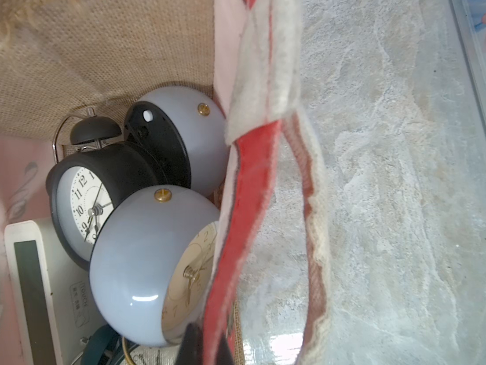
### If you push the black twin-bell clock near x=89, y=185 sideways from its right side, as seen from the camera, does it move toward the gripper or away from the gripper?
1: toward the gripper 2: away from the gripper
2: away from the gripper

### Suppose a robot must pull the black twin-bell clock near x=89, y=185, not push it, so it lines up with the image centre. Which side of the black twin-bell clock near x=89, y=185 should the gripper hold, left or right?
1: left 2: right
2: right

